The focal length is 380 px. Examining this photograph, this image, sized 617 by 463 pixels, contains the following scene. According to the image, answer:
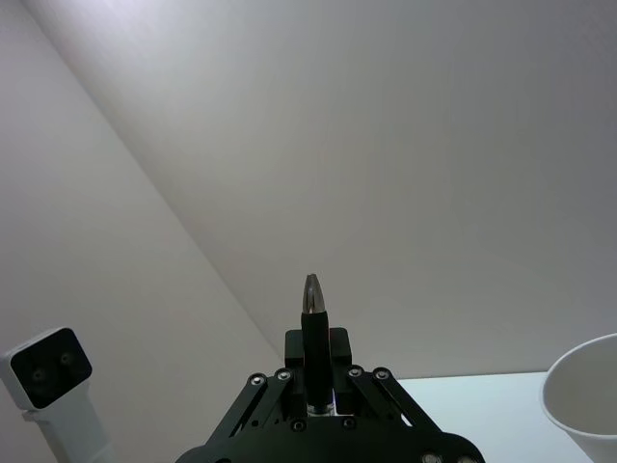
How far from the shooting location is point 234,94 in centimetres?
54.2

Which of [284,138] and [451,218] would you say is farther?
[284,138]

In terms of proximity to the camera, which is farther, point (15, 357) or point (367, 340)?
point (367, 340)

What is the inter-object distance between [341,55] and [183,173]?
18.08 inches

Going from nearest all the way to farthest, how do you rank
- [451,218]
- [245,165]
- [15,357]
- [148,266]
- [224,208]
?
[15,357] → [451,218] → [245,165] → [224,208] → [148,266]

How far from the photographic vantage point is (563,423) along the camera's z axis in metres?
0.232

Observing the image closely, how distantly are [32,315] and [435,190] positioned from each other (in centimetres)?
67.2

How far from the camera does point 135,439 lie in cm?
66.8

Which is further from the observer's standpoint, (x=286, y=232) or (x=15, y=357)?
(x=286, y=232)

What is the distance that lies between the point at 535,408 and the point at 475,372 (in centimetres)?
11.1

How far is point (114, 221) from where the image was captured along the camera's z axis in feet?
2.498

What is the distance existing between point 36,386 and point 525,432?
42.8 cm

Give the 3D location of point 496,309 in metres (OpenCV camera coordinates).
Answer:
(0.219, 0.089, 0.433)

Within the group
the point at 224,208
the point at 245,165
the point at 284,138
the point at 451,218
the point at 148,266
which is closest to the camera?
the point at 451,218

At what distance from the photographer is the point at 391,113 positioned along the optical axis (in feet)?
1.302

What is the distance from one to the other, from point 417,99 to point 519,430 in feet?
1.149

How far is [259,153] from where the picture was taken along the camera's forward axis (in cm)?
57.1

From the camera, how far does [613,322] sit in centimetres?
35.4

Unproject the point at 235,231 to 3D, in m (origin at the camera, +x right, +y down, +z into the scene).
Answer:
(-0.136, -0.002, 0.733)

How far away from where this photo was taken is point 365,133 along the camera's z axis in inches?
16.98

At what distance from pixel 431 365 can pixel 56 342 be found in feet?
1.576

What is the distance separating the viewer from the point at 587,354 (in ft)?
0.852

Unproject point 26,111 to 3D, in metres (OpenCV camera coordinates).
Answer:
(-0.544, -0.234, 0.731)
